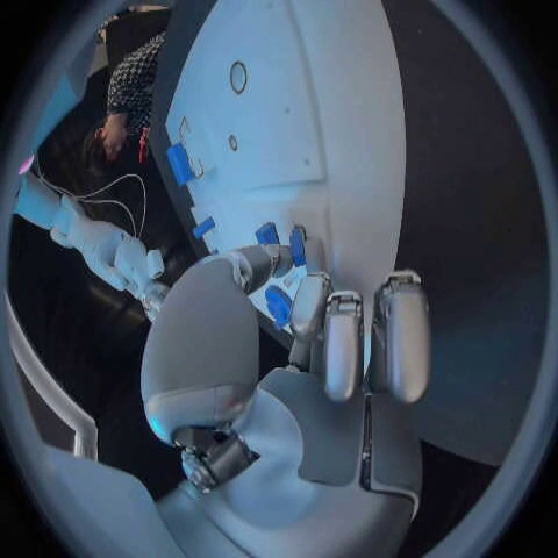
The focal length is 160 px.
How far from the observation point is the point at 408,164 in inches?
2.41

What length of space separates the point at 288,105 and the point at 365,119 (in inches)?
1.93

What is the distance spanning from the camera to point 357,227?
0.337 ft

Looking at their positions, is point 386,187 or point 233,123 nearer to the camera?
point 386,187

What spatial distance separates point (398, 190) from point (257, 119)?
0.108m

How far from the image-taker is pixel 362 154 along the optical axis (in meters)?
0.076

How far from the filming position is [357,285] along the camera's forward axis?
127 mm

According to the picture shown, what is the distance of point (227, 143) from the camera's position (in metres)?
0.134

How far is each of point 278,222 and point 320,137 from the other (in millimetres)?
76

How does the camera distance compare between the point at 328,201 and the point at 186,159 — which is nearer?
the point at 328,201

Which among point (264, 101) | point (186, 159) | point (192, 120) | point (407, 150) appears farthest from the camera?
point (186, 159)

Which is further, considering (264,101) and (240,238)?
(240,238)

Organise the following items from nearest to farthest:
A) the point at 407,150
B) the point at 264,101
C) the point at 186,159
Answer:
the point at 407,150
the point at 264,101
the point at 186,159

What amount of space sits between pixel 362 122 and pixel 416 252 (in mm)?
74

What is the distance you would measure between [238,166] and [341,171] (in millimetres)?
104

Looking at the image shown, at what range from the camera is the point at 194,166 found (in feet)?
0.591

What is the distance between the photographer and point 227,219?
219mm

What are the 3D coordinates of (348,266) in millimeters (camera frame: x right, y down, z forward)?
(57, -8, 125)

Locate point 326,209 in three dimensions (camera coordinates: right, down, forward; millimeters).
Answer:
(34, -41, 111)

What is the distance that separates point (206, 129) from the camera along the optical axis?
147mm

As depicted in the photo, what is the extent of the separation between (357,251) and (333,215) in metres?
0.029

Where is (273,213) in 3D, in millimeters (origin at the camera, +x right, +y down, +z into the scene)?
(-7, -51, 148)

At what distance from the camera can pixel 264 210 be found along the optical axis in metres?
0.156
